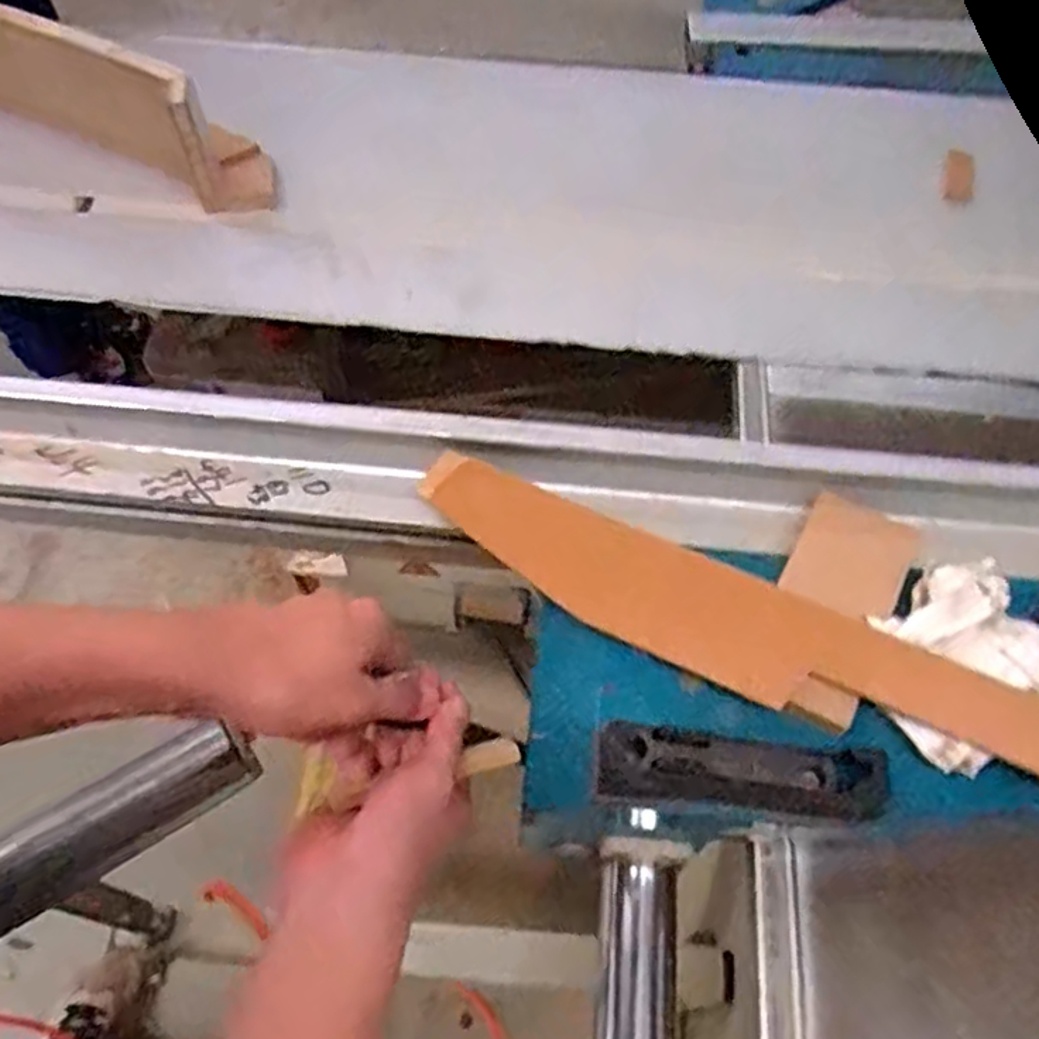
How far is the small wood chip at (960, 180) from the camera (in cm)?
78.1
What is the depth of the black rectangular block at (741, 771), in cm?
43.3
